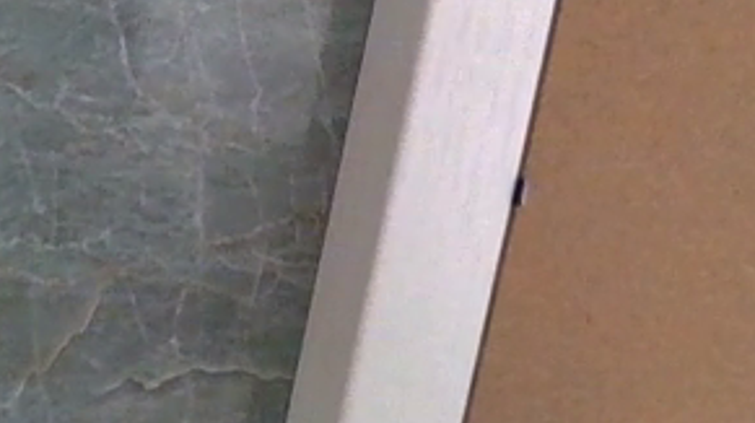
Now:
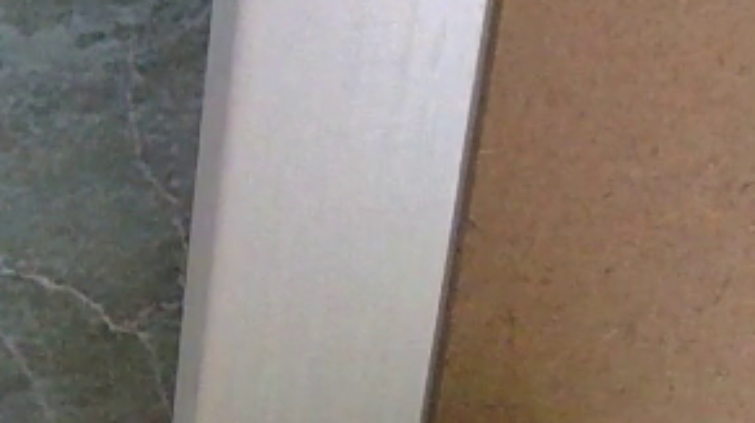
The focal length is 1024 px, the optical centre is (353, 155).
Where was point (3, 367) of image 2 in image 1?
out of view
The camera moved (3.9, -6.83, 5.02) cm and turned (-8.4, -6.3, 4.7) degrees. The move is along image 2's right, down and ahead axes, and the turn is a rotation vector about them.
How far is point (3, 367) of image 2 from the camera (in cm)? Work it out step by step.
In image 1: out of view, so can't triangulate
Depth ≈ 10.1 cm
